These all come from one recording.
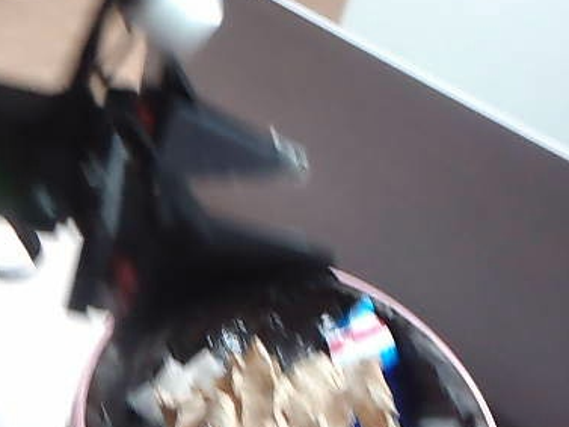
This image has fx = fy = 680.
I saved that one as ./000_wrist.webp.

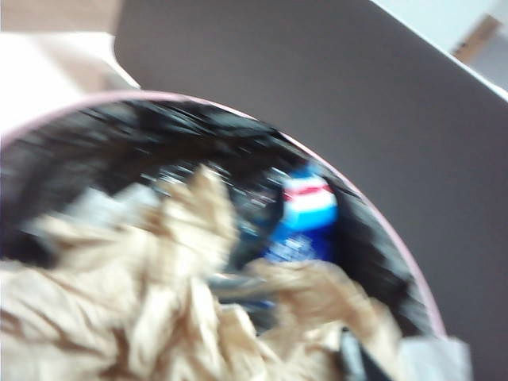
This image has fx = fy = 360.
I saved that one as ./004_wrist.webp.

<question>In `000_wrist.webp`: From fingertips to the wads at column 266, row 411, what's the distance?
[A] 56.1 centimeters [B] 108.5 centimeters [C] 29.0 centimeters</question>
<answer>C</answer>
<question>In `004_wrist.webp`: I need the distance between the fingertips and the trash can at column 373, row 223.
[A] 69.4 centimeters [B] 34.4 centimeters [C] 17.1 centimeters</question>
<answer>C</answer>
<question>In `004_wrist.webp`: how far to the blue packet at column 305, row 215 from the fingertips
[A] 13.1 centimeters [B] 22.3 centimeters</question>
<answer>A</answer>
